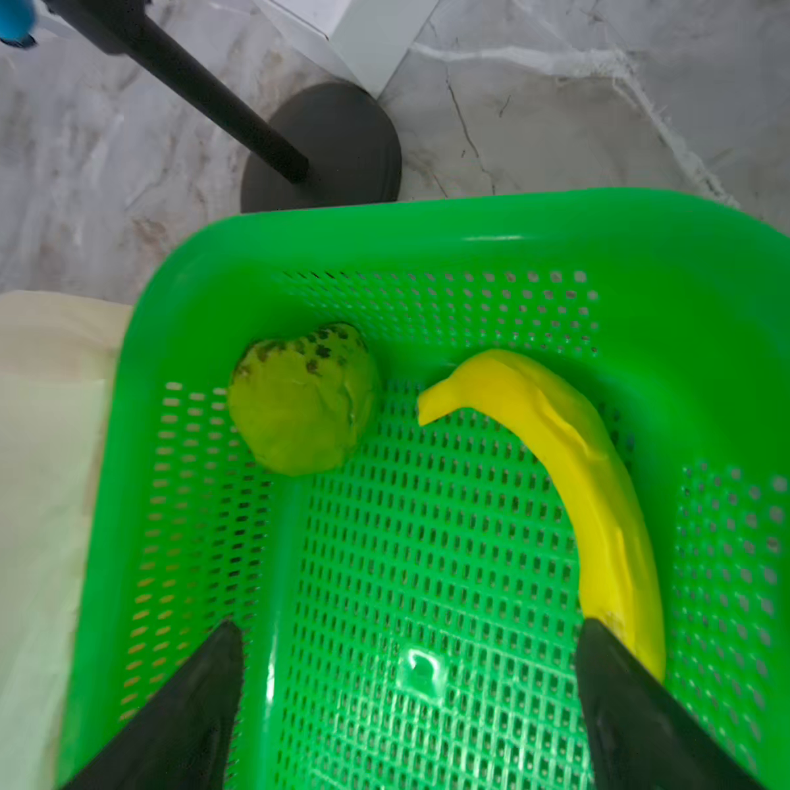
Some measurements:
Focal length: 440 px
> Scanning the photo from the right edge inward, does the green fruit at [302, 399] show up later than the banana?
yes
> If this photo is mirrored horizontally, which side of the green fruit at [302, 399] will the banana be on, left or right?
left
